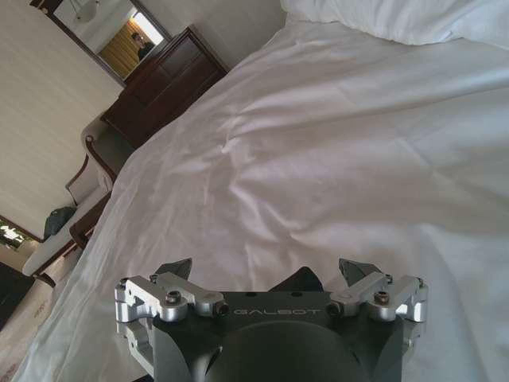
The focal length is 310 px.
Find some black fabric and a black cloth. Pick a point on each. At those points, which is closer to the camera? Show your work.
Black fabric: pixel (59, 216), depth ≈ 339.1 cm
Black cloth: pixel (144, 51), depth ≈ 301.8 cm
Depths: 301.8 < 339.1
Answer: black cloth
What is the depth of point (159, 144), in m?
1.283
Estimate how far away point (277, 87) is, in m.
0.700
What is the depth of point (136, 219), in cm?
81.0
